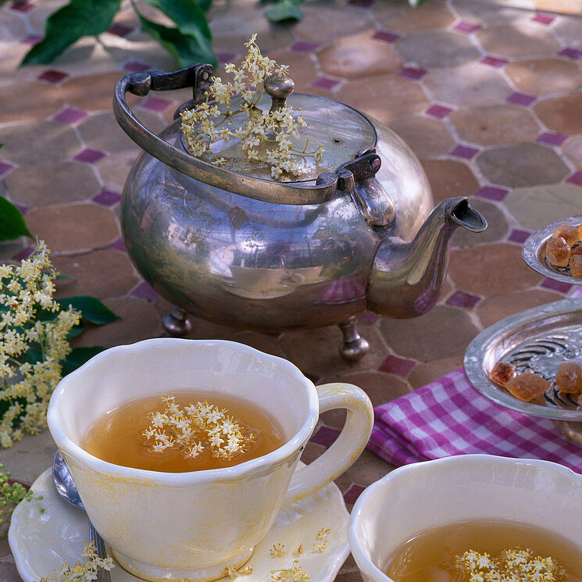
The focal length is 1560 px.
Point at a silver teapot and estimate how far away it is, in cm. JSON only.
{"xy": [283, 222], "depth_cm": 82.4}
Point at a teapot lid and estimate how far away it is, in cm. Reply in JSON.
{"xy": [317, 133], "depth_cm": 85.1}
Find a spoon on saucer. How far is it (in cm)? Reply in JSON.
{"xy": [104, 576], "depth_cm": 72.2}
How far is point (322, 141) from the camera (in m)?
0.85
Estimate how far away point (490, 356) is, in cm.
86.8
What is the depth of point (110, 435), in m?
0.73
